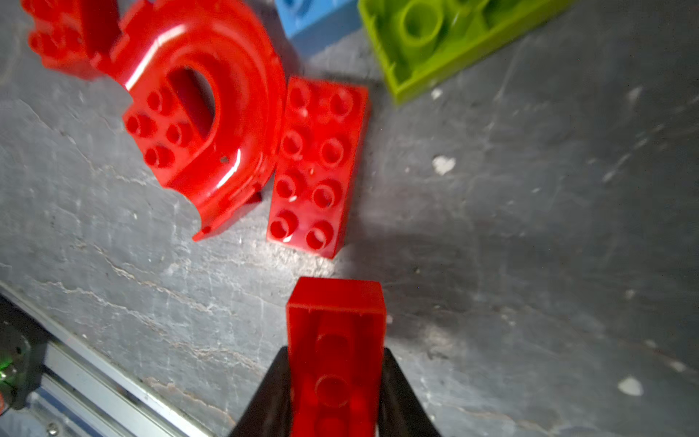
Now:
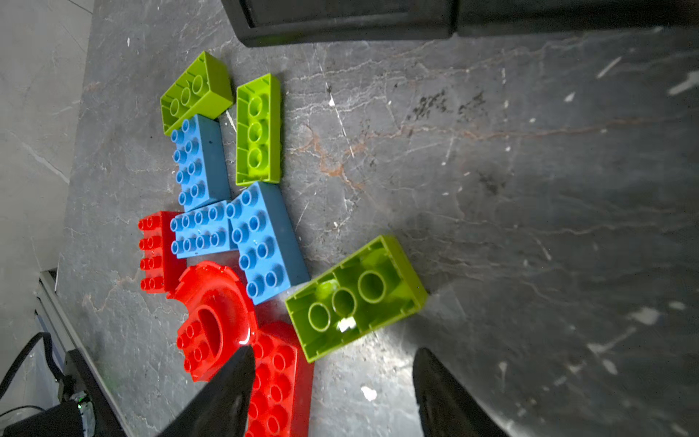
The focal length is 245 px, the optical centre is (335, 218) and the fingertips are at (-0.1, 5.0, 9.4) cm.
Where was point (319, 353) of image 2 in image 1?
[415, 74]
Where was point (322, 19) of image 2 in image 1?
out of view
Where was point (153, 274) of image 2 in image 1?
[55, 27]
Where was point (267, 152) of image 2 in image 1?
out of view
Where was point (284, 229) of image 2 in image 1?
out of view
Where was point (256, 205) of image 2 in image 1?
out of view
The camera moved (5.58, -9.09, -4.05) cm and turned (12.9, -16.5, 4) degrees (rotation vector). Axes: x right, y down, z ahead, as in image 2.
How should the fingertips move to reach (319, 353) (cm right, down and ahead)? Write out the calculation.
Same point in image 1: (415, 74)
Lens distortion: small
Corrected for the turn = (415, 74) rotated by (-12.9, 16.5, -4) degrees = (480, 119)
Shift in y = 119 - 353 = -234 px
Pixels from centre = 119 - 218 = -99 px
Depth = (focal length * move down - pixels from centre * move ahead) / shift = (245 * (-9.09) - (-99) * (-4.05)) / (-234) = (-2227.05 - 400.95) / (-234) = -2628 / (-234) = 11.2 cm
Right of the camera ~ -0.8 cm
Down from the camera ~ 5.8 cm
From the fingertips = (right, down, depth) - fingertips = (-0.8, 5.8, 11.2) - (-0.1, 5.0, 9.4) = (-0.7, 0.8, 1.8) cm
Would closing now pinch that exact spot? maybe
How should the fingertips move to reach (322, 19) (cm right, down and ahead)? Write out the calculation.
Same point in image 1: out of view, so can't triangulate
Depth by eye ~ 11.2 cm
Right of the camera ~ -0.6 cm
Down from the camera ~ -8.6 cm
From the fingertips = (right, down, depth) - fingertips = (-0.6, -8.6, 11.2) - (-0.1, 5.0, 9.4) = (-0.5, -13.6, 1.8) cm
Would closing now pinch that exact spot? no
